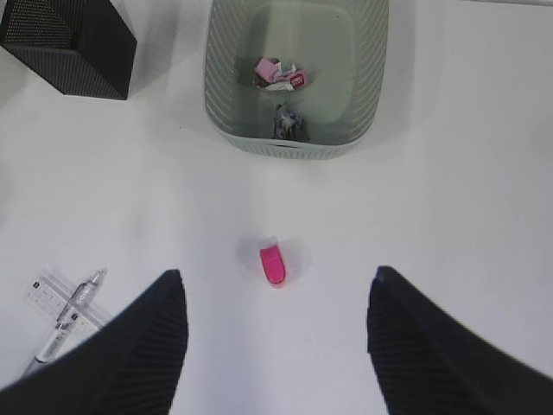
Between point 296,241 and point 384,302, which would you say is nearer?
point 384,302

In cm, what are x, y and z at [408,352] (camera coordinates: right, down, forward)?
(2.7, 3.4, 8.9)

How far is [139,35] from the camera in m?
0.477

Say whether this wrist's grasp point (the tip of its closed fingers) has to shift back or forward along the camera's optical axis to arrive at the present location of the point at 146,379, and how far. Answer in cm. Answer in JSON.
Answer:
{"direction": "back", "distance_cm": 3.3}

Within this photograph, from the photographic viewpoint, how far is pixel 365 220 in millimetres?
427

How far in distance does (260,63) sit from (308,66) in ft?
0.205

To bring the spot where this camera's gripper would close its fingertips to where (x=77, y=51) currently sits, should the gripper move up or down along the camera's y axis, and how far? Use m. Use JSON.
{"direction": "up", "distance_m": 0.143}

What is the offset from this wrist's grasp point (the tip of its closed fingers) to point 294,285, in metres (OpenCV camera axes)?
(0.017, 0.068, 0.296)

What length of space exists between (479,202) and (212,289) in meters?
0.279

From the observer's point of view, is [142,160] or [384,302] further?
[142,160]

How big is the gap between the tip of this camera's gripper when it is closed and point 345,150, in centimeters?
26.1

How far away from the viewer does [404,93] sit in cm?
45.2

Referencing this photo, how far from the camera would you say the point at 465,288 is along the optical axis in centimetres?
41.0

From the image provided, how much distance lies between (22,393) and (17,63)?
0.511 m

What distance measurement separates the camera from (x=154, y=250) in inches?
16.89

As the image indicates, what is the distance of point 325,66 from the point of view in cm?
46.0

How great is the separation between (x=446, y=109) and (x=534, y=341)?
0.240 metres

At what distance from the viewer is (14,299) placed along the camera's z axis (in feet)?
1.393

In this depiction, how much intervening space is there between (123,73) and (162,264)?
0.205m

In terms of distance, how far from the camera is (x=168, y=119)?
0.456 m

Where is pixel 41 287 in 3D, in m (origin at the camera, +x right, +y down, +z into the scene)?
(-0.236, 0.096, 0.425)

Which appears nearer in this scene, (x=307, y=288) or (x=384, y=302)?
(x=384, y=302)

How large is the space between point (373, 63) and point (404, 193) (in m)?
0.132

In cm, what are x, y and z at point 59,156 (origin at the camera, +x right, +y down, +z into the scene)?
(-23.2, -3.7, 45.3)

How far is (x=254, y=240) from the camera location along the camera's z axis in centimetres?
42.7
